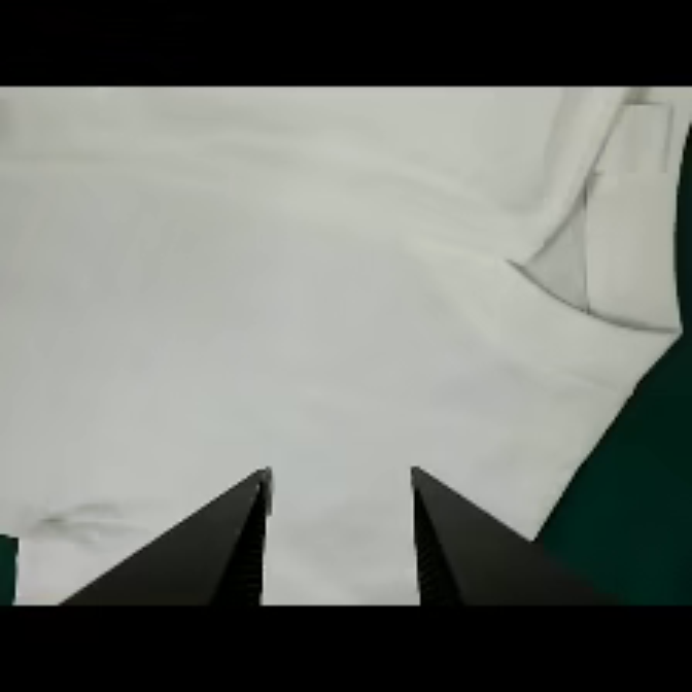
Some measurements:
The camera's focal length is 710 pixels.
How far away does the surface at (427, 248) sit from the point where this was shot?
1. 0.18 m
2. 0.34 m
2. 0.34 m
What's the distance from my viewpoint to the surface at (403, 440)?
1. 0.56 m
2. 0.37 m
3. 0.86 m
2. 0.37 m
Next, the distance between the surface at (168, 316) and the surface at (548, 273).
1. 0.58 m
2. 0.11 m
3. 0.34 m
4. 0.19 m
4. 0.19 m
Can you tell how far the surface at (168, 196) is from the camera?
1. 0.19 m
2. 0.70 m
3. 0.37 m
3. 0.37 m
